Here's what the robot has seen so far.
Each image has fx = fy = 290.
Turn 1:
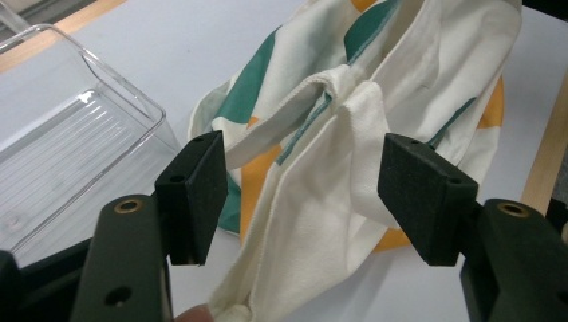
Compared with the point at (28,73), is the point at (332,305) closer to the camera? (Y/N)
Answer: Y.
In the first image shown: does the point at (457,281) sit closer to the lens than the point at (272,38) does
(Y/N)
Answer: Y.
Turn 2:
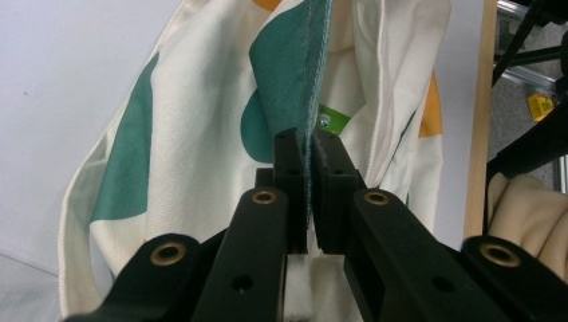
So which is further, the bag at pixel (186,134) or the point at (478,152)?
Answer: The point at (478,152).
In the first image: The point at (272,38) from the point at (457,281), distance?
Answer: 26 cm.
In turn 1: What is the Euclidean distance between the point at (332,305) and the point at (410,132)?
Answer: 15 cm.
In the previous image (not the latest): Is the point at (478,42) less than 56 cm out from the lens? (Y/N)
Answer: Y.
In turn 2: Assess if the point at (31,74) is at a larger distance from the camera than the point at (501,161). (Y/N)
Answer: N.
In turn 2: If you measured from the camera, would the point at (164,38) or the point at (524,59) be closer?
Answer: The point at (164,38).
